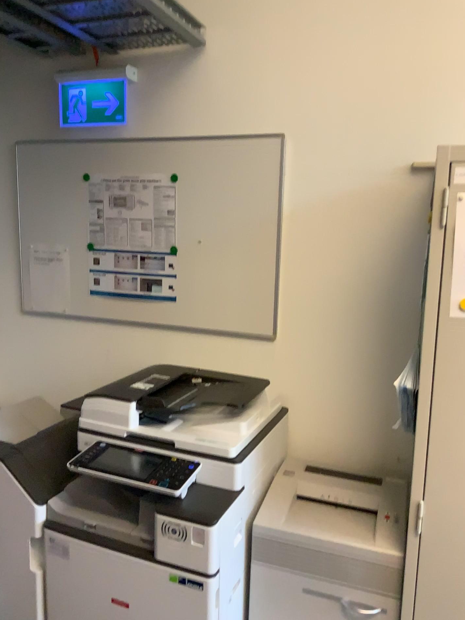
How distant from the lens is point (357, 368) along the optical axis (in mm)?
1893

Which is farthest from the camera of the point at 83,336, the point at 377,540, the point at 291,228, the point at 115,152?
the point at 83,336

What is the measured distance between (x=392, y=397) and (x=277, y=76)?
1.21 meters

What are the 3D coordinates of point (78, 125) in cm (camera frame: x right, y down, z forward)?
(-63, -75, 212)

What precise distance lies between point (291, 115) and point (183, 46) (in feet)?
1.63

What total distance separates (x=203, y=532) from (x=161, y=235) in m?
1.13

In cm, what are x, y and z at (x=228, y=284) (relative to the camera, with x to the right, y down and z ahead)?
(-2, -10, 201)

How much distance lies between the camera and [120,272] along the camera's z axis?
7.10 feet

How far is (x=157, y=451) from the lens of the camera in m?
1.61

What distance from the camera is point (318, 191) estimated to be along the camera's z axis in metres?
1.85

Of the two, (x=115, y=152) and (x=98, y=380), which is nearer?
(x=115, y=152)

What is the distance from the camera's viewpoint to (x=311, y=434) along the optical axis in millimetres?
1987

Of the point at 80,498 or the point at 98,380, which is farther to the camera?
the point at 98,380

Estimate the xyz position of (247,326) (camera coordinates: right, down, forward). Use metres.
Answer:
(0.06, 0.06, 2.01)

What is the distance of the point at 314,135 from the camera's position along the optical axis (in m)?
1.82

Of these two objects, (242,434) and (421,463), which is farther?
(242,434)

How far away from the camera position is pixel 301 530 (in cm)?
154

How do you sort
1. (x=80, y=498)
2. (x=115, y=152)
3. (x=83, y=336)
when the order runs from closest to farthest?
(x=80, y=498) → (x=115, y=152) → (x=83, y=336)

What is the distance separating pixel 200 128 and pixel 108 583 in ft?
5.15

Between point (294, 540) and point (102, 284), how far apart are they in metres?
1.26

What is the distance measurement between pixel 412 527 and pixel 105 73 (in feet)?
6.41

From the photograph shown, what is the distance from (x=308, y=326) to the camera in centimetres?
193

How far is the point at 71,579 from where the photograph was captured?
1.61 m
